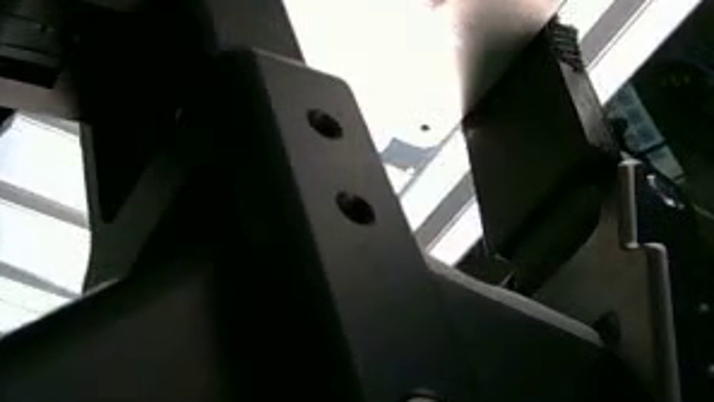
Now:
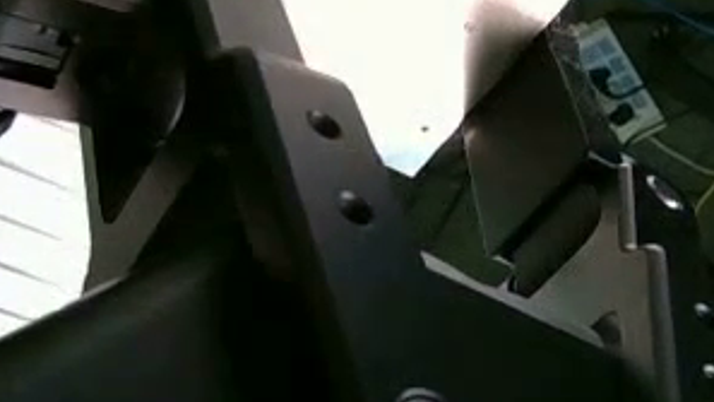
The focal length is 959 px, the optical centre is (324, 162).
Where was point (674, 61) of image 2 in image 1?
[696, 113]
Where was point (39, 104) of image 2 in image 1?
moved
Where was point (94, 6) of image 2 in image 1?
on the gripper
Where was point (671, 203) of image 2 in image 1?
on the gripper
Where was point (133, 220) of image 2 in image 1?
on the gripper
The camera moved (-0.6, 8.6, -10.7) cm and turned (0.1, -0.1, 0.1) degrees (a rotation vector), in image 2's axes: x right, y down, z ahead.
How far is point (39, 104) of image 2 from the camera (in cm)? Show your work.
In image 1: it moved, so can't triangulate
Depth by eye ~ 11.0 cm
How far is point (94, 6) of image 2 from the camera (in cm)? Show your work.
In image 1: it moves with the camera, so can't triangulate
Depth by eye ~ 10.5 cm
